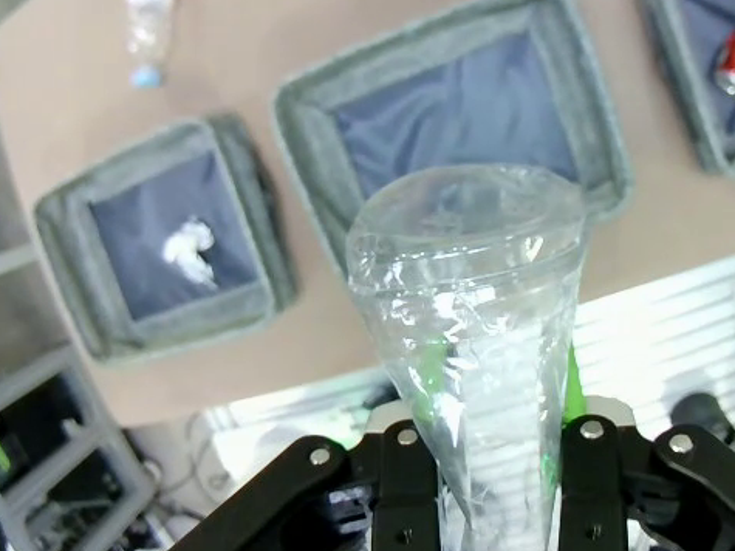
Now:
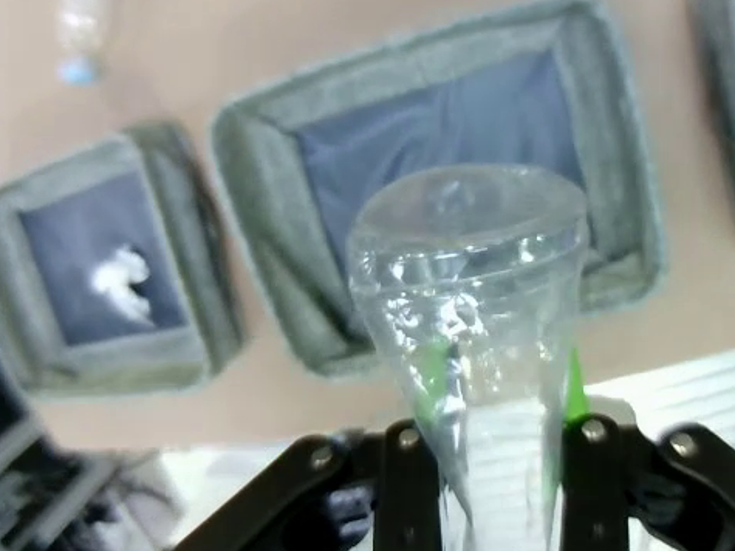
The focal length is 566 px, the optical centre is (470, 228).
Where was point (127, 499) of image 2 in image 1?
[167, 522]
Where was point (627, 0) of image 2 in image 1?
out of view
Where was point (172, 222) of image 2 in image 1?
[239, 186]
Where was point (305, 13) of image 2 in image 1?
[335, 18]
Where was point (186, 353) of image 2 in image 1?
[247, 307]
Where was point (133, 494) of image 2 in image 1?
[173, 517]
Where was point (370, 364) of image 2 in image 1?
hidden
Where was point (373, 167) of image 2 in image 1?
[398, 133]
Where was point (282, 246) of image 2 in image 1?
[329, 200]
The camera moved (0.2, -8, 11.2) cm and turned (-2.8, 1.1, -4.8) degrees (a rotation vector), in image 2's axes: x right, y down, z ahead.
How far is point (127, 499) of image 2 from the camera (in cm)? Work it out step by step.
In image 1: (167, 522)
Lens distortion: too large to triangulate
Depth ≈ 174.0 cm
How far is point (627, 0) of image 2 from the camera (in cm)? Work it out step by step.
In image 1: out of view, so can't triangulate
Depth ≈ 40.3 cm
